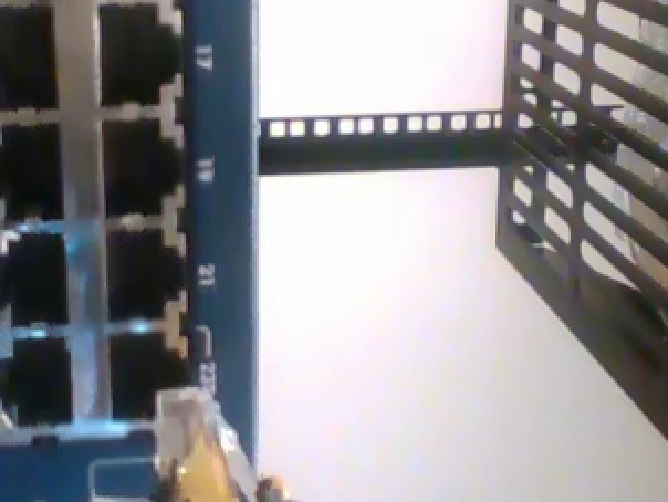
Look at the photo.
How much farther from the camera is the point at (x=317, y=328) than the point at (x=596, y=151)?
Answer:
3.62m
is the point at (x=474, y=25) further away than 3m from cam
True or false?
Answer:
false
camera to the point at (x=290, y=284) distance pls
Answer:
4.03m
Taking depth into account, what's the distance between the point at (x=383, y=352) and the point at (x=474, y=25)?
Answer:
2.72m
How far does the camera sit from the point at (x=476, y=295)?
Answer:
4.18m
